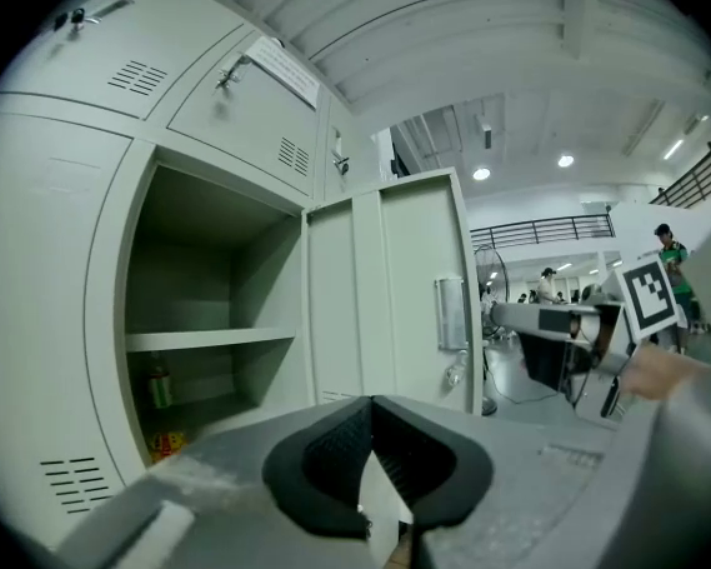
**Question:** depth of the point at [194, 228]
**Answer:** 348 mm

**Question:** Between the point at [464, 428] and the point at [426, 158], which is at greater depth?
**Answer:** The point at [426, 158]

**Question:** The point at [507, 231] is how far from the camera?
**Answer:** 4528 mm

